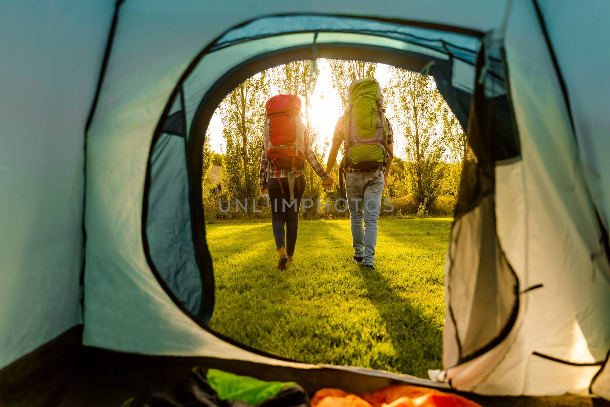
(1) In this image, which is closer: the green backpack at (365, 126) or point (556, 26)?
Solution: point (556, 26)
(2) how much behind point (230, 11) is the man hiker at (363, 162)
[m]
Solution: 1.58 metres
(3) whats closer to the camera point (122, 122) or the red backpack at (284, 132)
Solution: point (122, 122)
